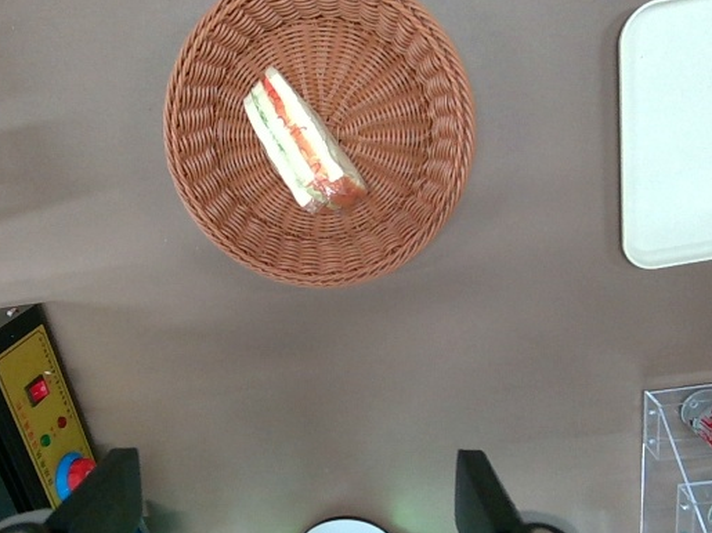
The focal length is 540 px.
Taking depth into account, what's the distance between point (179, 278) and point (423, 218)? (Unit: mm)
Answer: 286 mm
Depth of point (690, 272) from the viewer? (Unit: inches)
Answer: 23.5 in
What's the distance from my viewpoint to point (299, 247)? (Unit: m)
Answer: 0.571 m
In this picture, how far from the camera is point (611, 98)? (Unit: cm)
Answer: 54.2 cm
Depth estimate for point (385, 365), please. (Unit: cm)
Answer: 63.9 cm
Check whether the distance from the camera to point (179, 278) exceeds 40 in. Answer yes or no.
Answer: no
